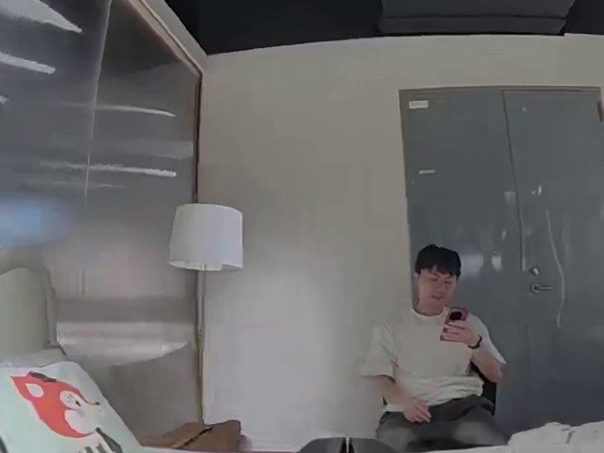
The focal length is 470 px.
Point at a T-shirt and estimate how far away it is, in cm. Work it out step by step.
Position in the image: (410, 349)
Endpoints: (374, 329), (480, 379)
Size in the image = sqrt((480 - 374)**2 + (379 - 329)**2) = 117 px
True size ~ 48.6 cm
Distance from the camera = focal length * true size / size in the image = 470 * 48.6 / 117 = 195.2 cm
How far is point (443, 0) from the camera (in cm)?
274.7
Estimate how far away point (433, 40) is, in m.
3.093
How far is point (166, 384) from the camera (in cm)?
233.6
